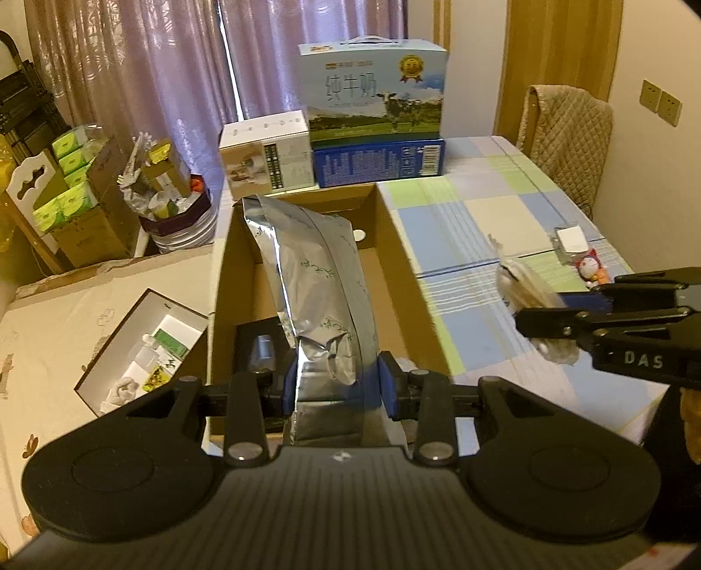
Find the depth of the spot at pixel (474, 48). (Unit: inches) 30 in.
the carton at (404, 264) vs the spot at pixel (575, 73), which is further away The spot at pixel (575, 73).
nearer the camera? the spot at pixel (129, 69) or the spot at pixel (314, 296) The spot at pixel (314, 296).
